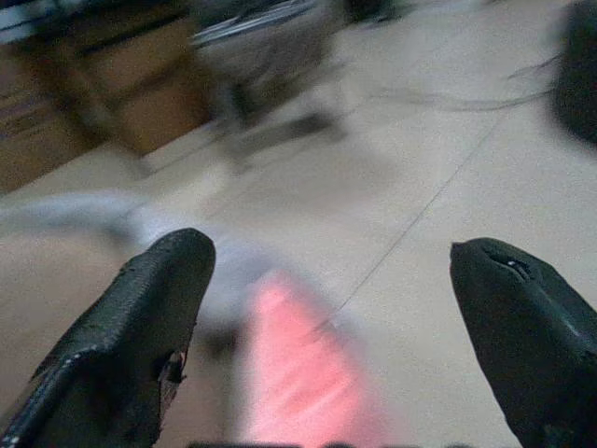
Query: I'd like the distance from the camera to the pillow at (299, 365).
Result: 31 centimeters
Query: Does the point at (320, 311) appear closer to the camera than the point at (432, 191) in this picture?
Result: yep
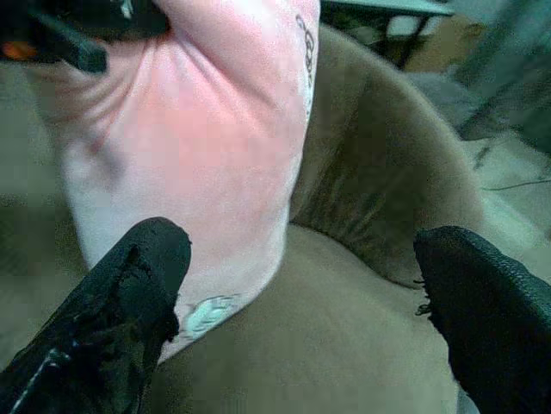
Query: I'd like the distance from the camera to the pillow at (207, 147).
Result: 28 centimeters
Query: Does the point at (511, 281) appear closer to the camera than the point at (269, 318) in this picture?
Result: yep
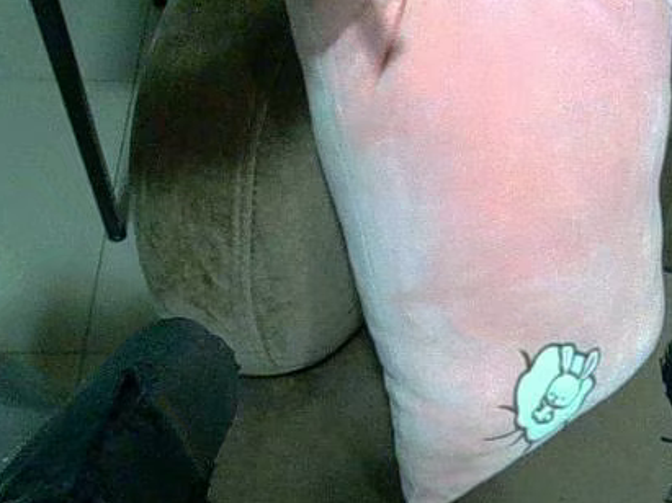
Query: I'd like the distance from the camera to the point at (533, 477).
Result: 47 centimeters
